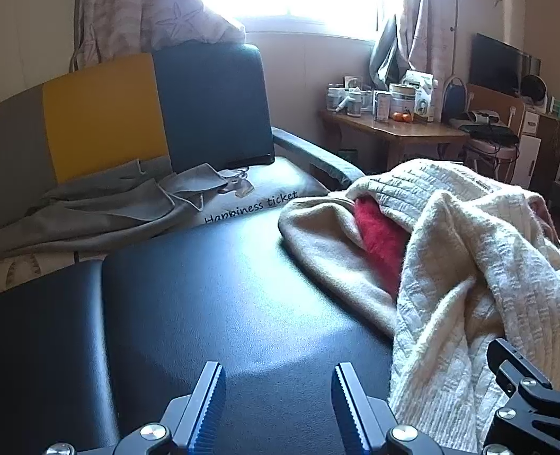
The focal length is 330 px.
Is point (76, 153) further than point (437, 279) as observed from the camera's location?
Yes

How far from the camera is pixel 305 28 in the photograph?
135.8cm

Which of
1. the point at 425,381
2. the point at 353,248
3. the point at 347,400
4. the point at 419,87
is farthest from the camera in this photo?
the point at 419,87

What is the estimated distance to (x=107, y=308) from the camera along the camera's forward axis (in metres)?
0.415

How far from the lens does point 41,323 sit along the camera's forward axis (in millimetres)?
385

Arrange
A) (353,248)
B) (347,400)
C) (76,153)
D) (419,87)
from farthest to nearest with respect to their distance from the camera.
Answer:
(419,87) > (76,153) > (353,248) > (347,400)

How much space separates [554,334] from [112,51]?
130.0 centimetres

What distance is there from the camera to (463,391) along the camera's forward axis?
23.6cm

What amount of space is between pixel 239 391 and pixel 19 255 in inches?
29.78

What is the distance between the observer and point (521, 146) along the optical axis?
1.774 m

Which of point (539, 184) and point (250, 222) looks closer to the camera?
point (250, 222)

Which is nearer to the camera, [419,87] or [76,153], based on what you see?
[76,153]

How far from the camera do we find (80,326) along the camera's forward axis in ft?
1.249

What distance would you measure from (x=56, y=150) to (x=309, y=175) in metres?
0.811

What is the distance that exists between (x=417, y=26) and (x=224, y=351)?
179.5cm

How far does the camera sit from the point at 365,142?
1.610 metres

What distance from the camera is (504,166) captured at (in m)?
1.708

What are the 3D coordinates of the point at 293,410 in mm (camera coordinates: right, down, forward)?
(14, 181, 289)

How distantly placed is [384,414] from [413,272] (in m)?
0.290

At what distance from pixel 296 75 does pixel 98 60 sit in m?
0.869

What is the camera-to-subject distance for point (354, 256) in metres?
0.476

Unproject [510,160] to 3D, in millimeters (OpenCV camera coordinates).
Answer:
(1462, -490, 1674)

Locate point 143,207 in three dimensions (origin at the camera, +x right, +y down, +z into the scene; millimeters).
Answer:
(-366, -64, 824)
